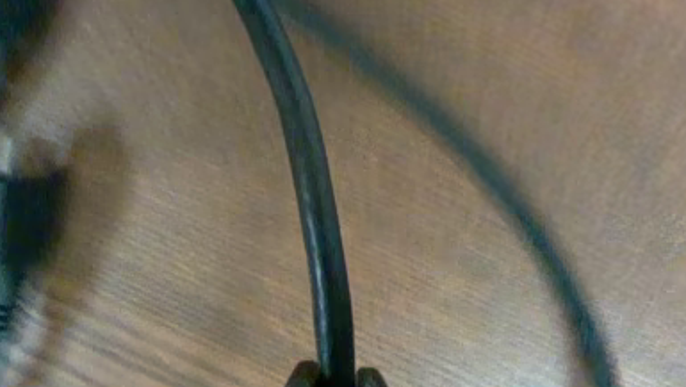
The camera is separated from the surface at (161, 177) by 16.3 cm.
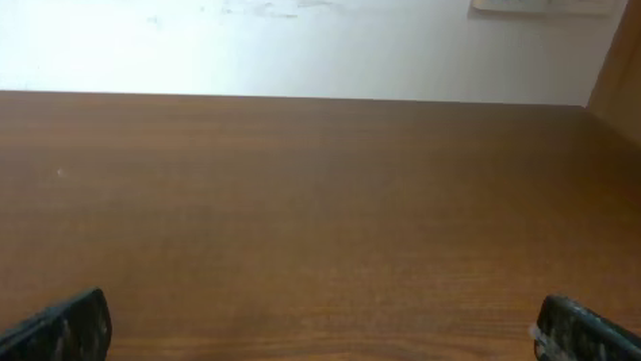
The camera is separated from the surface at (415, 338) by 30.1 cm.
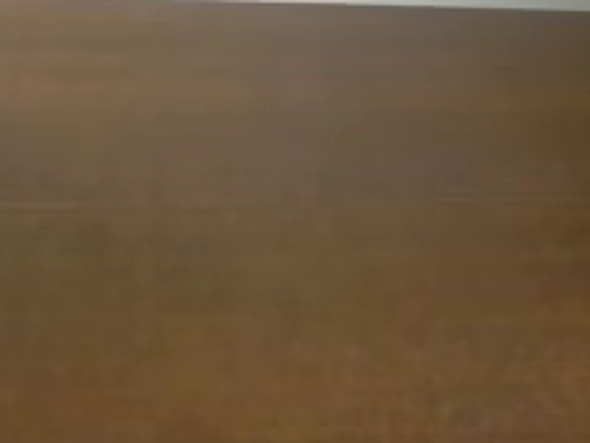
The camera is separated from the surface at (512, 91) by 53.7 cm.
